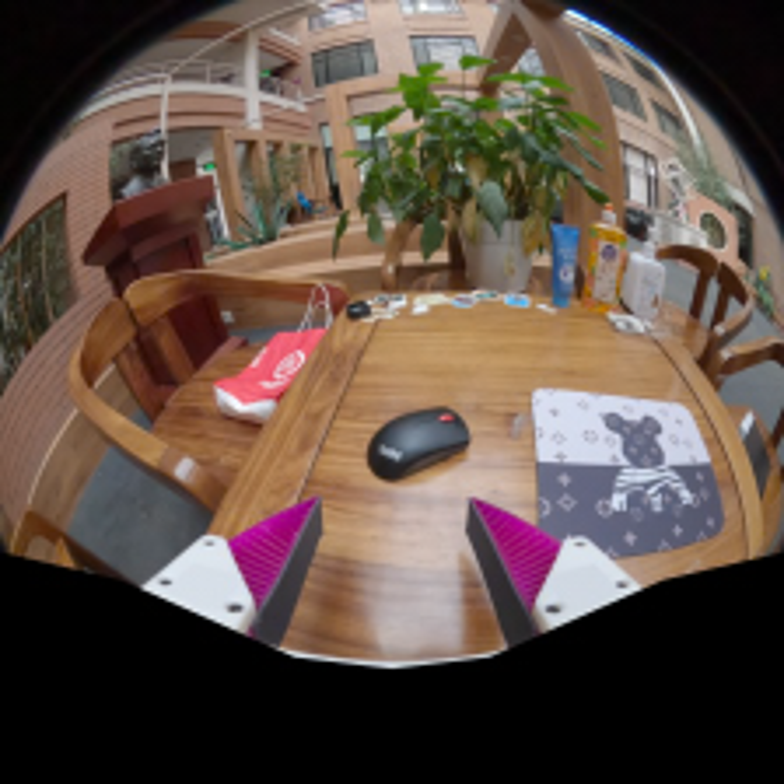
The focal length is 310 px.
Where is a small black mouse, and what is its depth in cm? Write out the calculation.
Pixel: (411, 442)
Opposite edges: (368, 461), (461, 420)
Size in the image = sqrt((461 - 368)^2 + (461 - 420)^2) = 102 px
Actual size ≈ 9.3 cm
Distance = focal length * actual size / size in the image = 310 * 9.3 / 102 = 28.3 cm
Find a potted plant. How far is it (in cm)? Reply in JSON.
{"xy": [516, 201], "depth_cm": 78.1}
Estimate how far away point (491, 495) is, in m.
0.240
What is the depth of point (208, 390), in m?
0.734
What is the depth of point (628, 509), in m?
0.194
